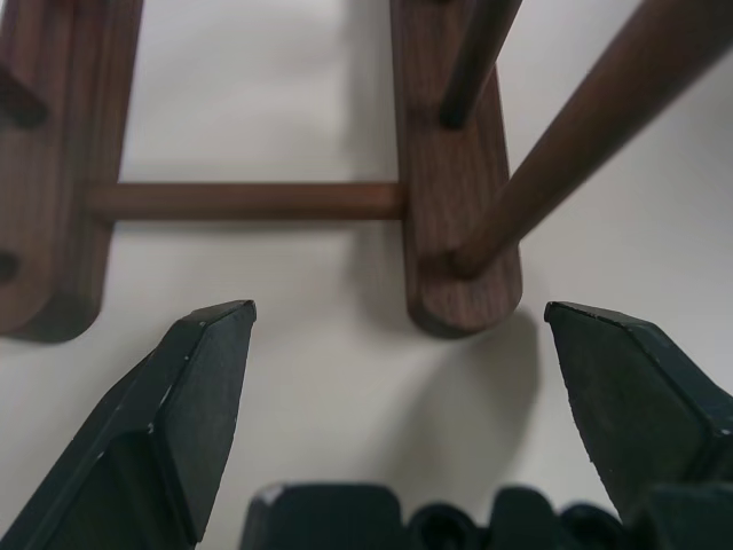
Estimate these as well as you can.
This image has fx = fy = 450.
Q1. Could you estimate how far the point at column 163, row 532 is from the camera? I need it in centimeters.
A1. around 6.5 cm

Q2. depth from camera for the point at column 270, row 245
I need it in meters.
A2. around 0.116 m

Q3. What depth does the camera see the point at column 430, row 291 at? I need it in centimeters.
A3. around 10.0 cm

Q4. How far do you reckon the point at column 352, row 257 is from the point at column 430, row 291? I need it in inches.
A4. around 1.0 in

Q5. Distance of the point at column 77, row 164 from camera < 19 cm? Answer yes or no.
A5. yes

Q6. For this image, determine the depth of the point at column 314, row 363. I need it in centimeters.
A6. around 10.9 cm

